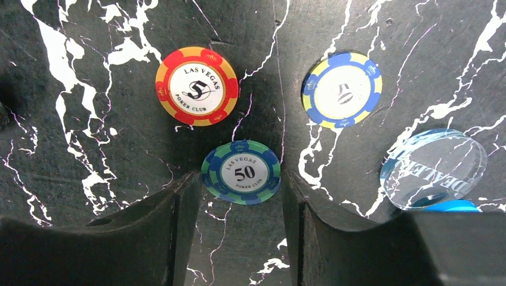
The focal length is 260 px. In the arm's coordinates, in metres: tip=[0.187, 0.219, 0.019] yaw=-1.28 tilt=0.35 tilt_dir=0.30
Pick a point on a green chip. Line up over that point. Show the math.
Green chip: pixel (241, 172)
Going straight down, the gripper lands at: (239, 176)
Error right in the picture ≈ 0.001 m
Error up in the picture ≈ 0.003 m
Picture right, in the arm's axes = (cos(yaw), sin(yaw)) = (cos(-1.28), sin(-1.28)) = (0.287, -0.958)
Picture up, in the arm's axes = (-sin(yaw), cos(yaw)) = (0.958, 0.287)
Move = error right * picture right + error up * picture up = 0.001 * (0.287, -0.958) + 0.003 * (0.958, 0.287) = (0.003, 0.000) m
Target = tip + move = (0.187, 0.219) + (0.003, 0.000) = (0.190, 0.219) m
Length of the move = sqrt(0.003^2 + 0.000^2) = 0.003 m
Already lined up (within 0.02 m)? 0.003 < 0.02, so yes
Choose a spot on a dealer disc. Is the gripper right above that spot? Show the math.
Dealer disc: pixel (432, 167)
Going straight down, the gripper lands at: (239, 176)
Error right in the picture ≈ 0.114 m
Error up in the picture ≈ 0.004 m
Picture right, in the arm's axes = (cos(yaw), sin(yaw)) = (cos(-1.28), sin(-1.28)) = (0.287, -0.958)
Picture up, in the arm's axes = (-sin(yaw), cos(yaw)) = (0.958, 0.287)
Move = error right * picture right + error up * picture up = 0.114 * (0.287, -0.958) + 0.004 * (0.958, 0.287) = (0.037, -0.108) m
Target = tip + move = (0.187, 0.219) + (0.037, -0.108) = (0.224, 0.111) m
Length of the move = sqrt(0.037^2 + (-0.108)^2) = 0.114 m
Lined up (within 0.02 m)? 0.114 >= 0.02, so no
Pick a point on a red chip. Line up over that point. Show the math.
Red chip: pixel (197, 86)
Going straight down, the gripper lands at: (239, 176)
Error right in the picture ≈ -0.019 m
Error up in the picture ≈ 0.052 m
Picture right, in the arm's axes = (cos(yaw), sin(yaw)) = (cos(-1.28), sin(-1.28)) = (0.287, -0.958)
Picture up, in the arm's axes = (-sin(yaw), cos(yaw)) = (0.958, 0.287)
Move = error right * picture right + error up * picture up = -0.019 * (0.287, -0.958) + 0.052 * (0.958, 0.287) = (0.044, 0.033) m
Target = tip + move = (0.187, 0.219) + (0.044, 0.033) = (0.231, 0.252) m
Length of the move = sqrt(0.044^2 + 0.033^2) = 0.055 m
Already lined up (within 0.02 m)? 0.055 >= 0.02, so no
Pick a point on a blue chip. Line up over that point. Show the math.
Blue chip: pixel (341, 89)
Going straight down, the gripper lands at: (239, 176)
Error right in the picture ≈ 0.052 m
Error up in the picture ≈ 0.050 m
Picture right, in the arm's axes = (cos(yaw), sin(yaw)) = (cos(-1.28), sin(-1.28)) = (0.287, -0.958)
Picture up, in the arm's axes = (-sin(yaw), cos(yaw)) = (0.958, 0.287)
Move = error right * picture right + error up * picture up = 0.052 * (0.287, -0.958) + 0.050 * (0.958, 0.287) = (0.063, -0.035) m
Target = tip + move = (0.187, 0.219) + (0.063, -0.035) = (0.250, 0.184) m
Length of the move = sqrt(0.063^2 + (-0.035)^2) = 0.072 m
Already lined up (within 0.02 m)? 0.072 >= 0.02, so no
